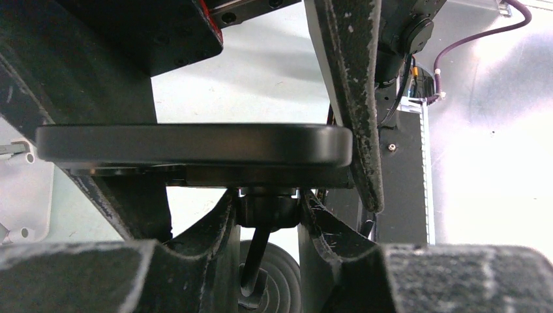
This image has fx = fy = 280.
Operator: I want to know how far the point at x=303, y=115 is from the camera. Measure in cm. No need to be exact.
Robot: Roughly 39 centimeters.
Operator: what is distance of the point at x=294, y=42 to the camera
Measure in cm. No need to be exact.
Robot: Roughly 46 centimeters.
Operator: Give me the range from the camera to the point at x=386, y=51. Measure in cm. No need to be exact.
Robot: Roughly 36 centimeters.
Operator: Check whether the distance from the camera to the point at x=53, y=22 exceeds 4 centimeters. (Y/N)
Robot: Y.
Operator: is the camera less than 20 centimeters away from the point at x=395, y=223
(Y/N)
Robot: N.
